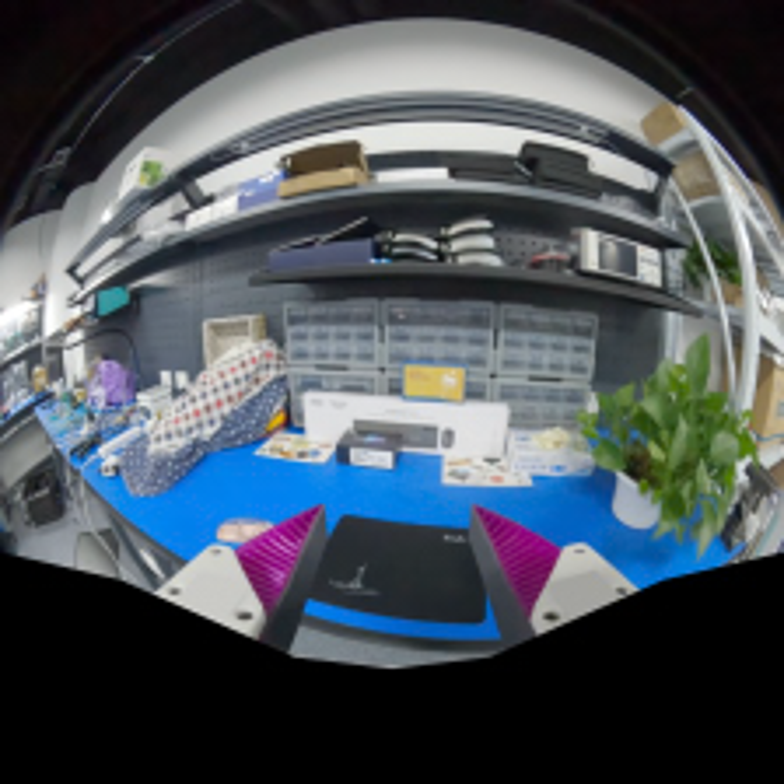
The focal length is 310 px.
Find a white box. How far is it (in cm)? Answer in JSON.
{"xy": [470, 428], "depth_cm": 74.7}
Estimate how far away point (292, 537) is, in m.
0.122
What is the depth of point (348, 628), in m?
0.309
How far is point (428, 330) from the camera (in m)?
0.769
